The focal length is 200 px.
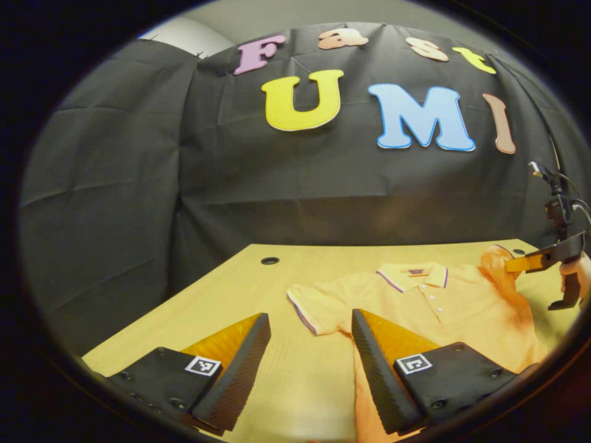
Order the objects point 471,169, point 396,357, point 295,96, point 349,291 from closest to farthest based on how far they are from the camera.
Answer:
point 396,357 → point 349,291 → point 471,169 → point 295,96

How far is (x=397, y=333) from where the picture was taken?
0.088m

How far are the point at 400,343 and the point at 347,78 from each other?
954mm

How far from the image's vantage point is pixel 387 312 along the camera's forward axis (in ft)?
1.006

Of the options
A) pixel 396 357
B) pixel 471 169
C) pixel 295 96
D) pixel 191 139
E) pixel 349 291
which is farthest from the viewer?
pixel 191 139

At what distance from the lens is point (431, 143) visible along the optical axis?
53.1 cm

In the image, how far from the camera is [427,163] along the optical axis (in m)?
0.557

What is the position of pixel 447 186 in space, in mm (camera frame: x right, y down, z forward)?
(537, -147, 539)

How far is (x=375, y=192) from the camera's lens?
0.643 metres

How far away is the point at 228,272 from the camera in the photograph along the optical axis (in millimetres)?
539

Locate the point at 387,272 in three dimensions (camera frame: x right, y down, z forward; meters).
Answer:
(0.237, 0.150, 0.453)

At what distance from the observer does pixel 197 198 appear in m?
0.881

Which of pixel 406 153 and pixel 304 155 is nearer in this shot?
pixel 406 153

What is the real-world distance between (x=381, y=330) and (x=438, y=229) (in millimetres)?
674

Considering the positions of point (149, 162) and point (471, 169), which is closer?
point (471, 169)

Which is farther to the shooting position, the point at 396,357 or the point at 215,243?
the point at 215,243

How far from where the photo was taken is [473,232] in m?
0.522

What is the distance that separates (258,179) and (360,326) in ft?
2.461

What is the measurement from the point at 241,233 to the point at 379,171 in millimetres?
633

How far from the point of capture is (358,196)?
664mm

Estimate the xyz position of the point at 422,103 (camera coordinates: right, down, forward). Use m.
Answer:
(0.469, -0.521, 0.500)

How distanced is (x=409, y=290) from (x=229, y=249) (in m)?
0.762

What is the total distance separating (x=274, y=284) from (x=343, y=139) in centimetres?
61.3
